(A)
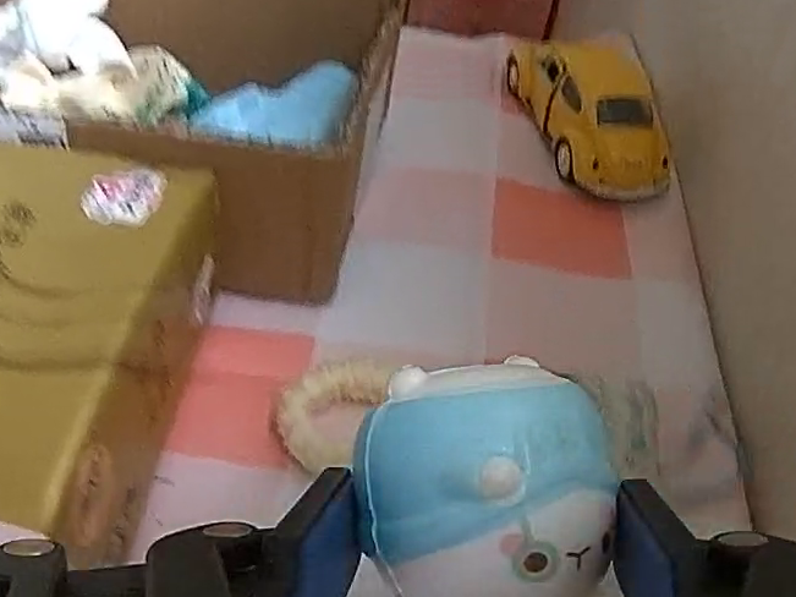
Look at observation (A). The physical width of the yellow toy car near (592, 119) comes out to 2 inches.
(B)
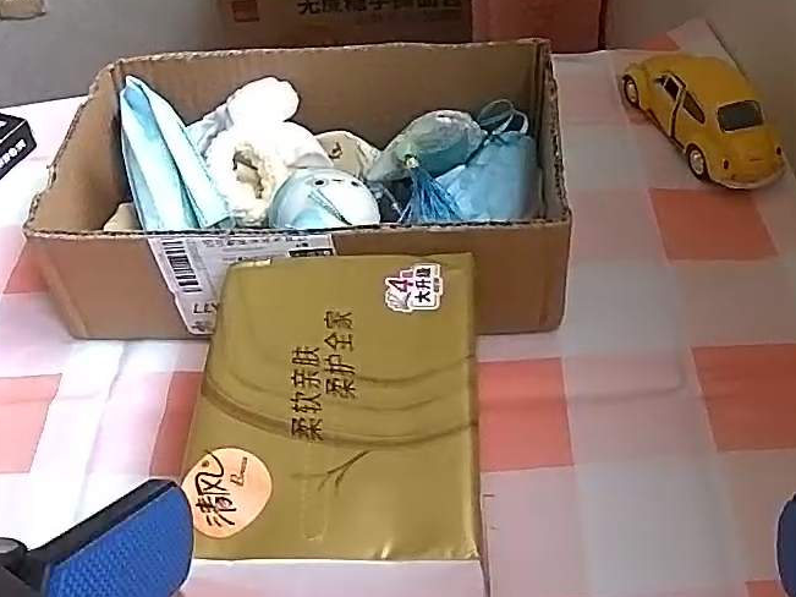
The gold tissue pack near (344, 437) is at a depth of 11 inches.
